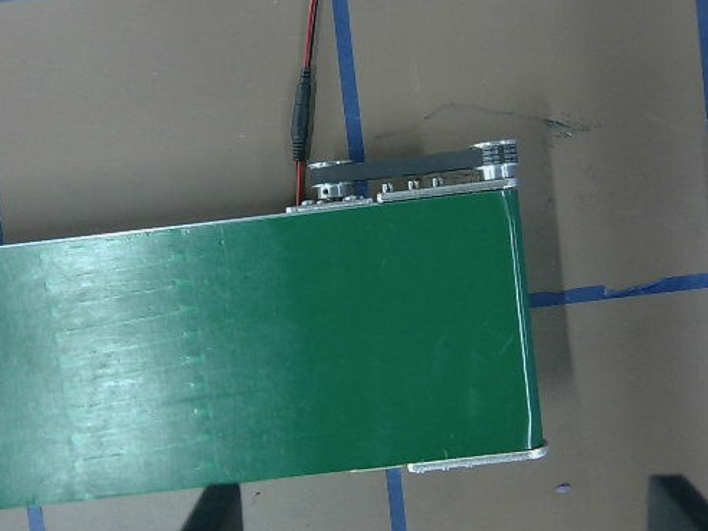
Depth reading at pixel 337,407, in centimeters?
I'd estimate 38.7 cm.

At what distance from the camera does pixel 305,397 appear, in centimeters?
38.8 cm.

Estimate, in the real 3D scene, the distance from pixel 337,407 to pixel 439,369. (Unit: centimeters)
approx 6.3 cm

